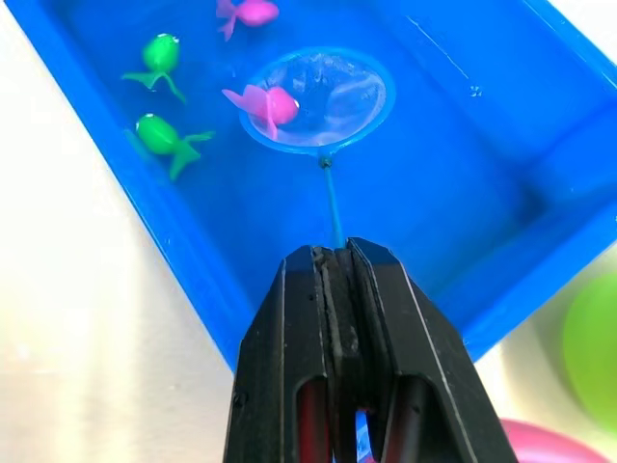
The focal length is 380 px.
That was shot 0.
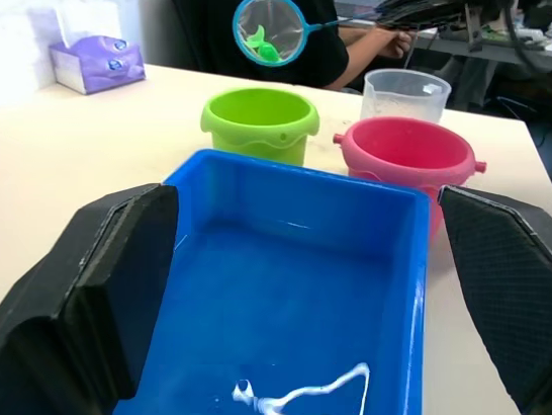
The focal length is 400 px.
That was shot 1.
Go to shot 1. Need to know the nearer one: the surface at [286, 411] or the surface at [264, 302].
surface at [286, 411]

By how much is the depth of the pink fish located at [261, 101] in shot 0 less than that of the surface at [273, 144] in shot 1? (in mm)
170

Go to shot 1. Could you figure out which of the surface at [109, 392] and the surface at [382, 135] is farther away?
surface at [382, 135]

